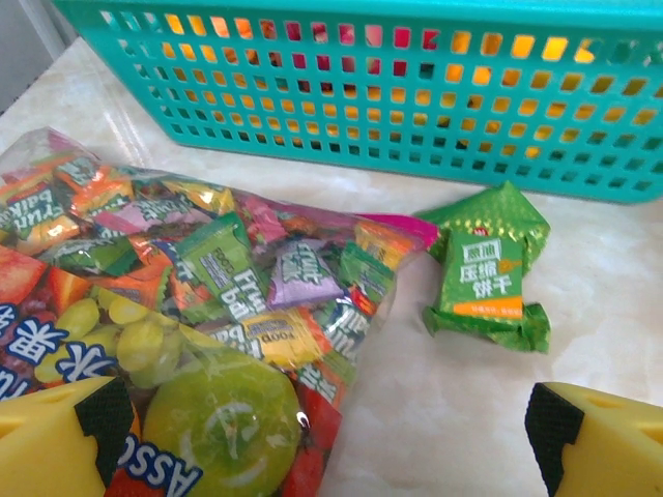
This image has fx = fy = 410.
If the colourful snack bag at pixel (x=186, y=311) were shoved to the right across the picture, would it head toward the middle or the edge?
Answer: The middle
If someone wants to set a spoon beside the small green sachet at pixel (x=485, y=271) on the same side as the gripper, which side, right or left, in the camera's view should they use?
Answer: Left
